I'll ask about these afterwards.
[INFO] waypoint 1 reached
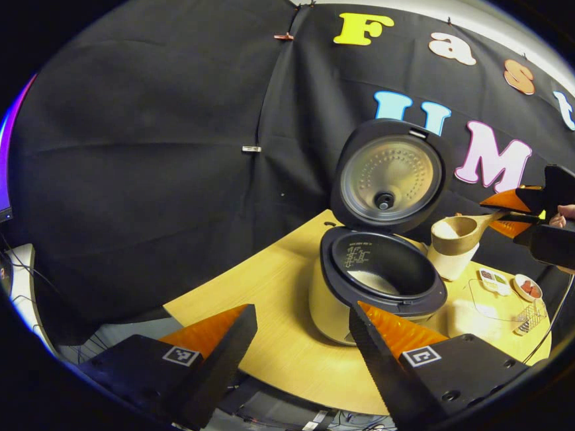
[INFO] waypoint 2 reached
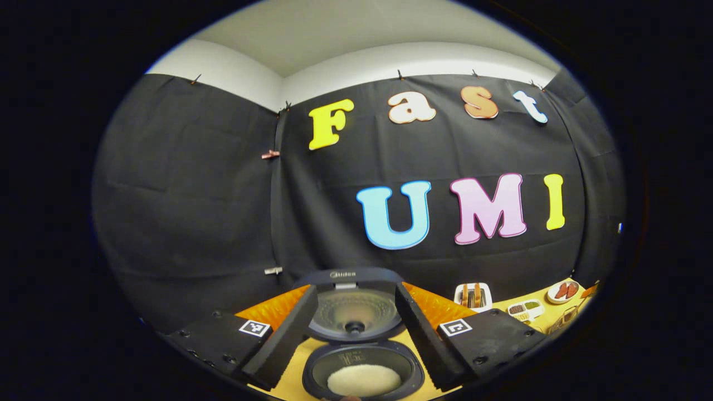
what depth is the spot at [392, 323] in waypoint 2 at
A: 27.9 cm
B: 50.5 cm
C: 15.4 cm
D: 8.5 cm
A
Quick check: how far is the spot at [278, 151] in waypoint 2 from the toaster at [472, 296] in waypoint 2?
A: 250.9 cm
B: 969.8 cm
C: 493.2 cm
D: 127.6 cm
D
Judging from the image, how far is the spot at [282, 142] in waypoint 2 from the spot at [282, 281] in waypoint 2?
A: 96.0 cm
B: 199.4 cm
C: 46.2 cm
A
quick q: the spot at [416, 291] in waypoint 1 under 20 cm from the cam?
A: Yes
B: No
B
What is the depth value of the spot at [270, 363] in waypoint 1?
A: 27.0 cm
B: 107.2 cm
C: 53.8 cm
A
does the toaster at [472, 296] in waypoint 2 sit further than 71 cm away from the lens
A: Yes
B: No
B
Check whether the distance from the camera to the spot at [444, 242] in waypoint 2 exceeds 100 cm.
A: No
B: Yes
A
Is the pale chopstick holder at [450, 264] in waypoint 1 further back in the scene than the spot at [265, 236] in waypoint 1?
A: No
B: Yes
A
